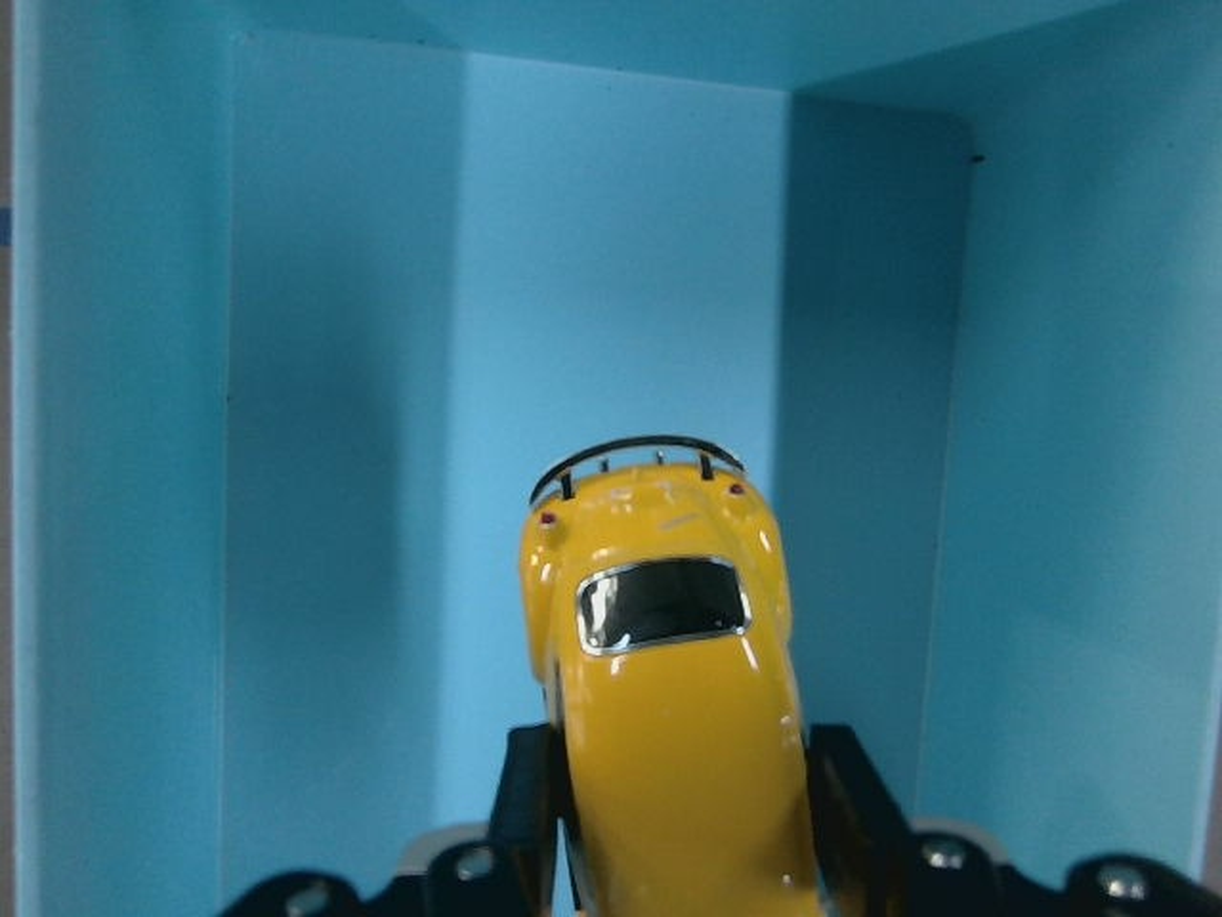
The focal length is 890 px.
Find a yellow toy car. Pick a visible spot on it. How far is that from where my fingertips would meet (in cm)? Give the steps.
Where the fingertips would meet: at (680, 778), depth ≈ 16.0 cm
Yellow toy car: at (655, 587), depth ≈ 13.9 cm
Ahead = object depth − fingertip depth = 13.9 − 16.0 = -2.1 cm
Right of the fingertips ≈ -0.5 cm
Down from the fingertips ≈ -3.8 cm
Total distance = √(ahead² + right² + down²) = √((-2.1)² + (-0.5)² + (-3.8)²) = 4.4 cm
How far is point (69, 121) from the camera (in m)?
0.153
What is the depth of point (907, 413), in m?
0.285
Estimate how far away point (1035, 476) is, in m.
0.253
